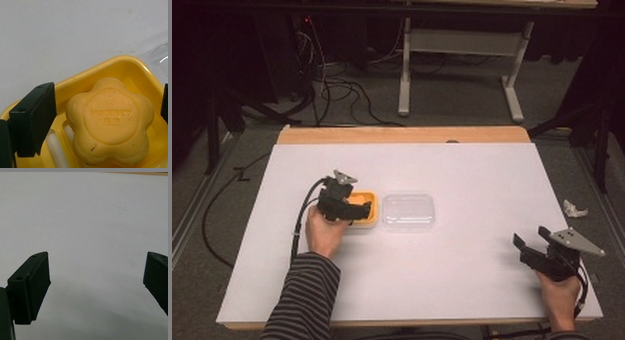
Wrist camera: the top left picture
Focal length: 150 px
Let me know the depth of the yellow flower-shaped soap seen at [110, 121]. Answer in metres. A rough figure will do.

0.10 m

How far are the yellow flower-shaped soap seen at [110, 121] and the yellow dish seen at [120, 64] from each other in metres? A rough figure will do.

0.06 m

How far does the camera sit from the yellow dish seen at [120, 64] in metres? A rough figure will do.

0.13 m

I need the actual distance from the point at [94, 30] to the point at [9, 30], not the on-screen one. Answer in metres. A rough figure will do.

0.11 m

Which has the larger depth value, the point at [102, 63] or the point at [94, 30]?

The point at [94, 30]

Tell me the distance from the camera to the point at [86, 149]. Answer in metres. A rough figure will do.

0.09 m

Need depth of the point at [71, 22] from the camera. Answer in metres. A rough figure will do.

0.21 m

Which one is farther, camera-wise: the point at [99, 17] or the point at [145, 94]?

The point at [99, 17]

